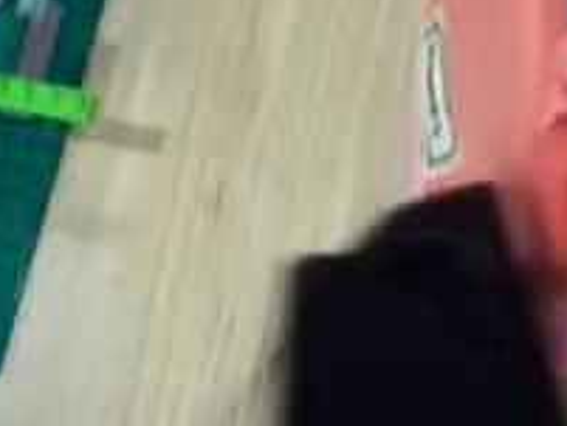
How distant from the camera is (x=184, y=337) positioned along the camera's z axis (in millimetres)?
302

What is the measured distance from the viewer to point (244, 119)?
307 mm

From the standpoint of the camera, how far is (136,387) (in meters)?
0.304

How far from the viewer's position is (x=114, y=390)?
12.04 inches

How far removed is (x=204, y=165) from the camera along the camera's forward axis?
30.9 centimetres

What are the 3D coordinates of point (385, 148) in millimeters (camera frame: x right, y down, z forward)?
(29, -19, 292)

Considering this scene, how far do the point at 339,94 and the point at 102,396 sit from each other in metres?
0.112

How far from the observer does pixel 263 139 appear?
11.97 inches

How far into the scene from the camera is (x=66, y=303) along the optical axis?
31.6 cm

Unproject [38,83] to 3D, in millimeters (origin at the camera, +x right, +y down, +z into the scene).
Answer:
(-64, -34, 267)

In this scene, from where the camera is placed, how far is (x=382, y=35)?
0.976ft

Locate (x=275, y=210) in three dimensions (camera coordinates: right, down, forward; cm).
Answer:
(-0.2, -0.1, 29.9)

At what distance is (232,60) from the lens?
312 millimetres
